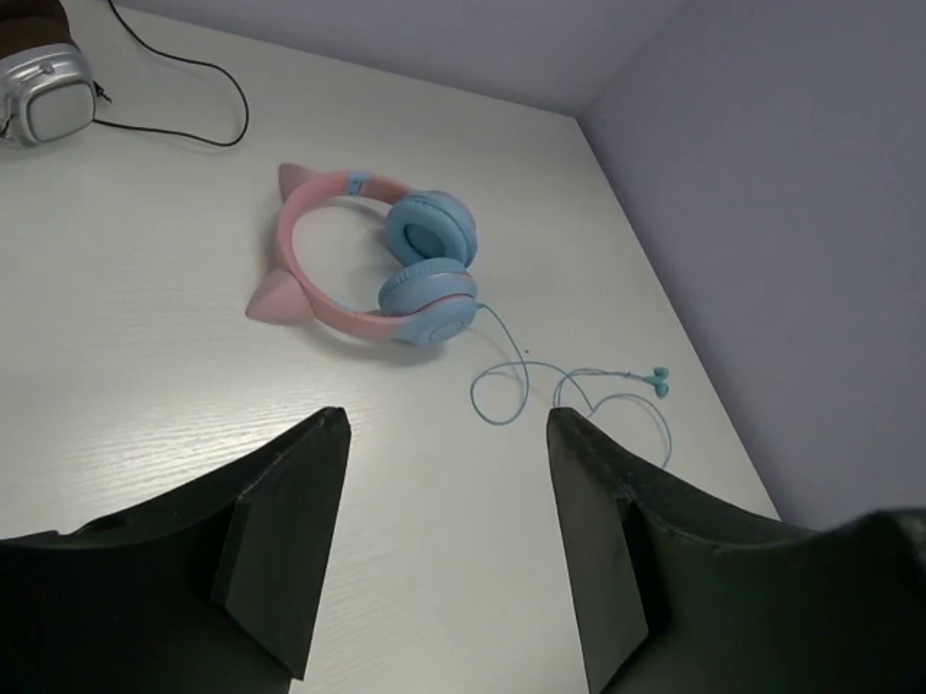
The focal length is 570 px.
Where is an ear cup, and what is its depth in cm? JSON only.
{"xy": [428, 224], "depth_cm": 51.2}
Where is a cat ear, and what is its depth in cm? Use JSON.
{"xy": [278, 302], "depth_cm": 44.6}
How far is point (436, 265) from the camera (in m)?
0.476
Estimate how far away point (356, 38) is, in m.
0.636
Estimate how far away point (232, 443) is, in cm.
39.2
